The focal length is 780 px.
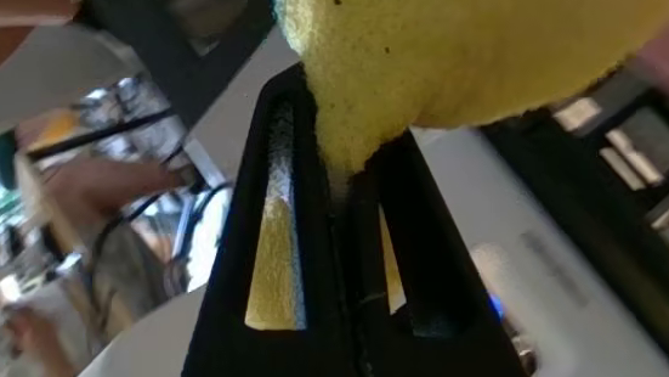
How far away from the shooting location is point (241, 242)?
0.10 metres

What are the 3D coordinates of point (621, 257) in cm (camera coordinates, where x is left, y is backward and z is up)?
(-14.0, -40.7, -3.3)

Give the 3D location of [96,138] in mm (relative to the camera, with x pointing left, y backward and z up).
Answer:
(712, -2257, 151)

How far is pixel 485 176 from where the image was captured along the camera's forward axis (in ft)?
1.20

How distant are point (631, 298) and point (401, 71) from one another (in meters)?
0.30

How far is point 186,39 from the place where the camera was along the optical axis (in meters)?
0.45

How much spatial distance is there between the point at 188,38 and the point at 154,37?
0.091 feet

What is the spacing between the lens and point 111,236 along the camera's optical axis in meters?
1.96

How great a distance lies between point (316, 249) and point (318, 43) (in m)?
0.03

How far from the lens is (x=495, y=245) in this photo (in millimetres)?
344

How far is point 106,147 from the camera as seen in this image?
221.7cm

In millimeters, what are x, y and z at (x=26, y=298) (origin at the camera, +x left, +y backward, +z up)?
(773, -1899, -273)

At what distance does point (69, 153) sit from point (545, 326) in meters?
2.01

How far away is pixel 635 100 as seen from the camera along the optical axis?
90.0 centimetres

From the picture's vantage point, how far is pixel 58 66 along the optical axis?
1549 millimetres

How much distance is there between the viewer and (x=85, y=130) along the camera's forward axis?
2.29 m
